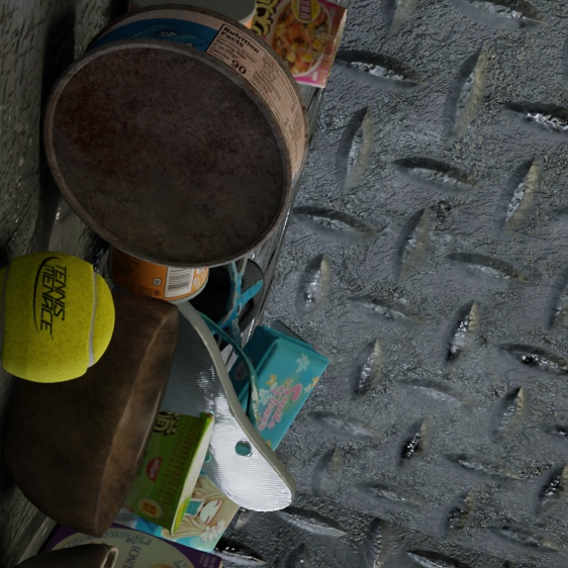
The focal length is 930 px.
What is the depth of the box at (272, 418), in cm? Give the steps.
Edges: (311, 345), (166, 539)
True size across the view ≈ 23.6 cm
Apparent size = √((311 - 166)² + (539 - 345)²) = 242 px
Depth = focal length × true size / apparent size = 930 × 23.6 / 242 = 90.7 cm
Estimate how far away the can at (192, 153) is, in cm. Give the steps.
Edges: (44, 136), (307, 136)
True size across the view ≈ 13.5 cm
Apparent size = 307 - 44 = 263 px
Depth = focal length × true size / apparent size = 930 × 13.5 / 263 = 47.7 cm
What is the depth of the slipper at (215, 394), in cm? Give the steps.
Edges: (177, 304), (289, 505)
True size across the view ≈ 19.3 cm
Apparent size = √((289 - 177)² + (505 - 304)²) = 230 px
Depth = focal length × true size / apparent size = 930 × 19.3 / 230 = 78.0 cm
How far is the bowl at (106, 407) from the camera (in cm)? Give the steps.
Edges: (121, 292), (46, 516)
True size across the view ≈ 15.7 cm
Apparent size = √((121 - 46)² + (516 - 292)²) = 236 px
Depth = focal length × true size / apparent size = 930 × 15.7 / 236 = 61.9 cm
